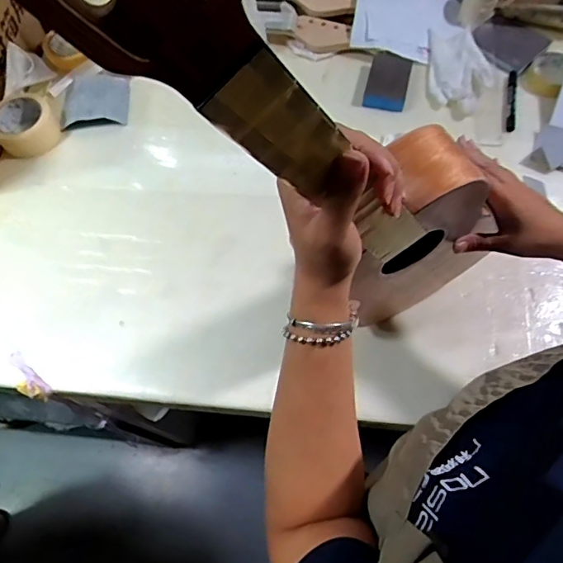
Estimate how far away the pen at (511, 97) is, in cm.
74.0
